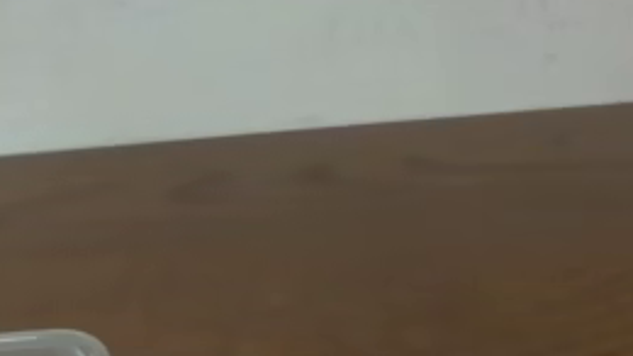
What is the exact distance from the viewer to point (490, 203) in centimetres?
51.9

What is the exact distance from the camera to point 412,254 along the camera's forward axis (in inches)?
18.32

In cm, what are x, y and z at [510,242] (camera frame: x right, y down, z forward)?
(11.4, 3.9, 47.5)

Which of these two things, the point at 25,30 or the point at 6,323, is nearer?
the point at 6,323

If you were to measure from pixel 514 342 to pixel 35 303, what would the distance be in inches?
10.12

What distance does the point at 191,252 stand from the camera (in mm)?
473

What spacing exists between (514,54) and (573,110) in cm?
7.3

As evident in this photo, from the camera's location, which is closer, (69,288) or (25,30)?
(69,288)

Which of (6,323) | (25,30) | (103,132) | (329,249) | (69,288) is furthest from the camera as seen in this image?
(103,132)

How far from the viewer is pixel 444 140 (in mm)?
608

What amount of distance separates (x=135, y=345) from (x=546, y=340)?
205mm

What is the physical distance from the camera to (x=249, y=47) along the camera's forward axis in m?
0.596

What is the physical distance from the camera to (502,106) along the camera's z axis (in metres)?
0.646

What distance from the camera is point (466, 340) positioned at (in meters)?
0.393

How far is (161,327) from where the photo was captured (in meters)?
0.405

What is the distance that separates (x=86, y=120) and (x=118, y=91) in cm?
3.5

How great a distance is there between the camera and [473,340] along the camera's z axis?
15.49 inches

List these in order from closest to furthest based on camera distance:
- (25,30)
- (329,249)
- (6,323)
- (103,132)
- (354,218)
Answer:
(6,323) → (329,249) → (354,218) → (25,30) → (103,132)

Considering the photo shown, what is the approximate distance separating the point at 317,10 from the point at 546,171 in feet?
0.655

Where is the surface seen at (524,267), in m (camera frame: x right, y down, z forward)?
(0.116, 0.051, 0.450)

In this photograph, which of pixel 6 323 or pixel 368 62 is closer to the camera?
pixel 6 323

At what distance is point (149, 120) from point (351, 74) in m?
0.160

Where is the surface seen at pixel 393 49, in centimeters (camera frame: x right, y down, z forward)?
(5.7, -9.6, 61.2)
